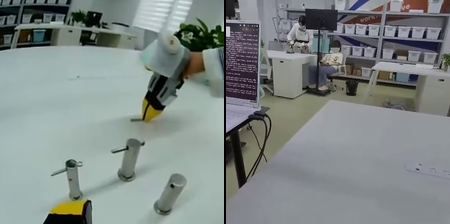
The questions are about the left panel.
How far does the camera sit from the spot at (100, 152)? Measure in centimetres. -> 28.5 cm.
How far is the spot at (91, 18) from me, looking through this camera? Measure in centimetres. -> 334.6 cm.
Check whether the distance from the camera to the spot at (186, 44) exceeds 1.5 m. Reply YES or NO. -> NO.
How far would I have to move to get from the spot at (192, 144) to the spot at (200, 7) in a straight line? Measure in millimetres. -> 3081 mm.
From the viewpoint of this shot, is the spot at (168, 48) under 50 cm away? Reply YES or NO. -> YES.
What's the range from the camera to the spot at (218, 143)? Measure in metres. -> 0.353 m.
